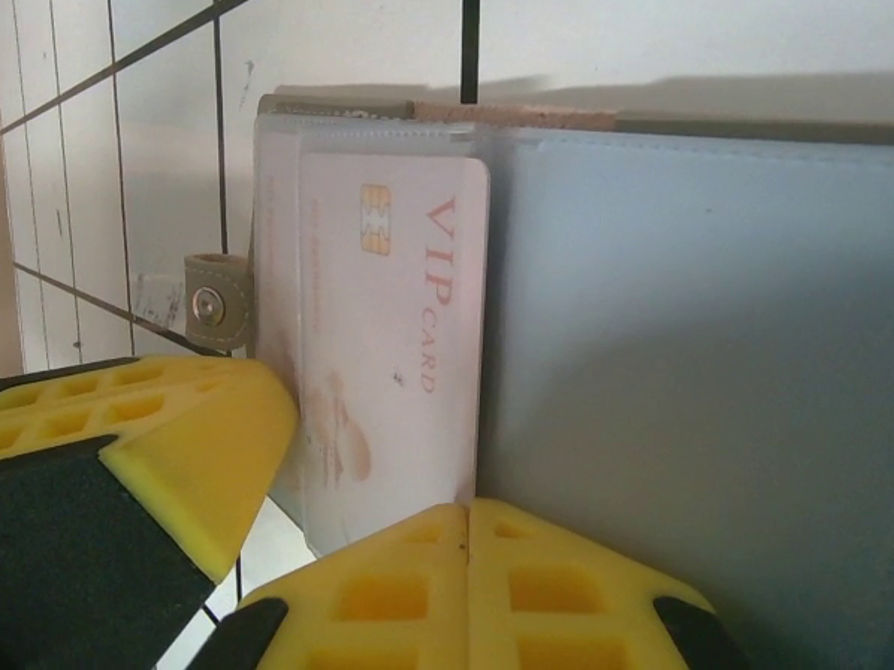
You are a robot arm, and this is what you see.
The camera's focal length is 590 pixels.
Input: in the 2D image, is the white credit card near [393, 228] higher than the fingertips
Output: yes
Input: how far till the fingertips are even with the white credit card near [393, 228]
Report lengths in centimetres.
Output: approx. 2.2cm
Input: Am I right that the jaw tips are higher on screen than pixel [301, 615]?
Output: yes
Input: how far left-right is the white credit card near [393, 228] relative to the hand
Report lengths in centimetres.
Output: left 1.2cm
